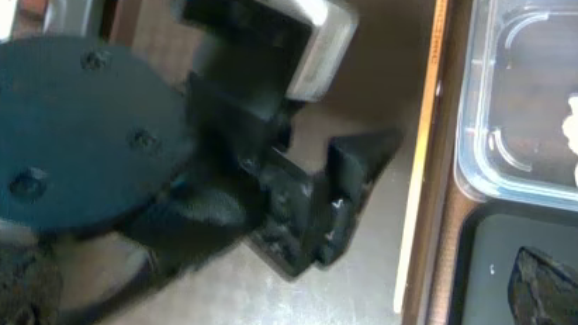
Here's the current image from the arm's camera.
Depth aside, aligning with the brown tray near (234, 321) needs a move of 34 mm left and 207 mm down.
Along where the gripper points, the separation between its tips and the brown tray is 173 mm.
